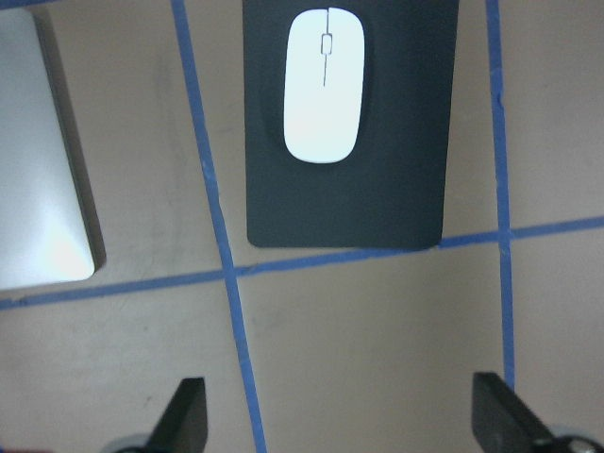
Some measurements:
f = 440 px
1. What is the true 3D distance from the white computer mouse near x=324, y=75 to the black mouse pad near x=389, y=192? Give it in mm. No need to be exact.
108
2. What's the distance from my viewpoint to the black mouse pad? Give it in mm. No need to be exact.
367
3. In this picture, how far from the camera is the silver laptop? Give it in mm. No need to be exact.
365
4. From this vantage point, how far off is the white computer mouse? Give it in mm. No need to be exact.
336
